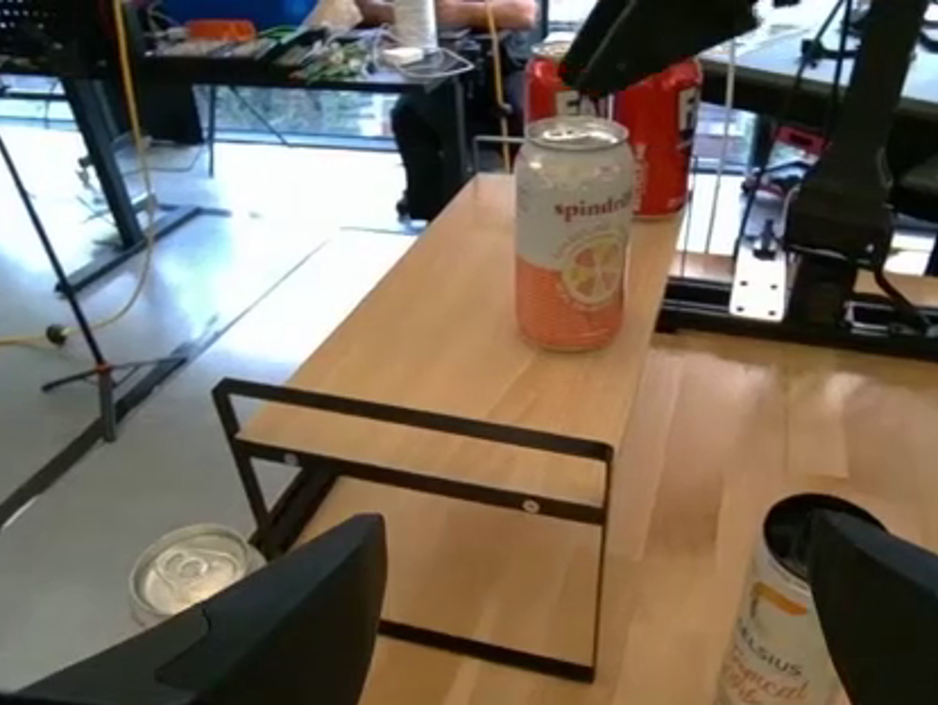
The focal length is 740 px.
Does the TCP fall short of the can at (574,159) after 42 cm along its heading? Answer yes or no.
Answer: No
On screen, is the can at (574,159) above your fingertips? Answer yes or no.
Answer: Yes
